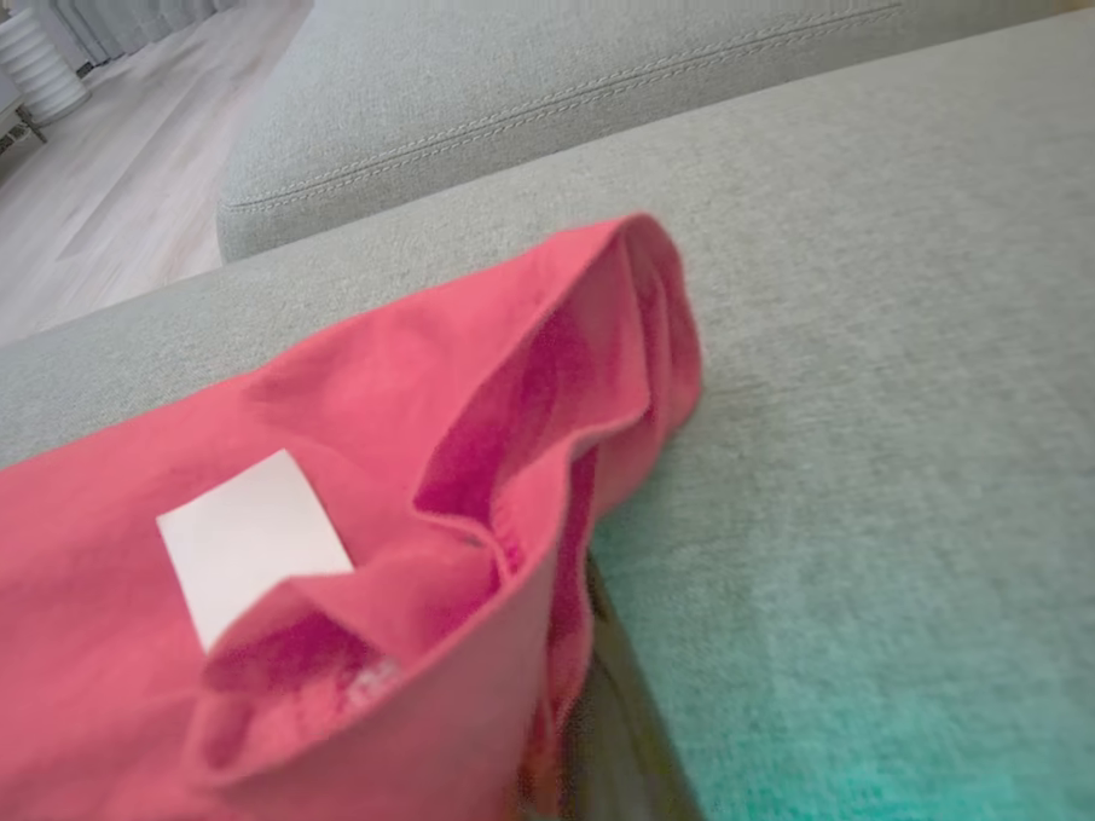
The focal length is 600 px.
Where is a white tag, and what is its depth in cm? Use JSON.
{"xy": [251, 536], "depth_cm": 9.7}
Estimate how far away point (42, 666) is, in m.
0.10
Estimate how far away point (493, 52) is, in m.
0.35
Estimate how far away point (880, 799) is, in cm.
7.2
